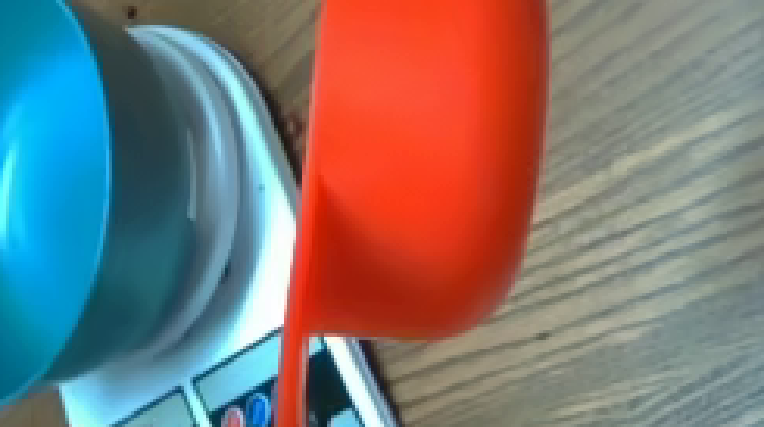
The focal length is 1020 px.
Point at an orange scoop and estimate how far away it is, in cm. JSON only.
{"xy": [428, 116], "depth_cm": 11.5}
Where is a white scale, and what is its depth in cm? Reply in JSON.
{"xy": [173, 409], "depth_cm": 41.6}
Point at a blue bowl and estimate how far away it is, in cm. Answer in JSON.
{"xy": [20, 163], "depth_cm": 45.3}
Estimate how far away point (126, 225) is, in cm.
33.7
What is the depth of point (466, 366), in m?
0.36
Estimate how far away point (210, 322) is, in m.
0.40
